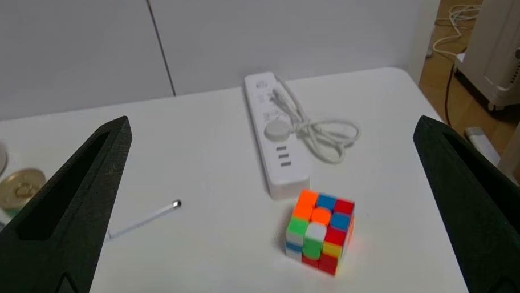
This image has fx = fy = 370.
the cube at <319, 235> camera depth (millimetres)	362
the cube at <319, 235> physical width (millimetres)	61
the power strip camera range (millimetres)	485
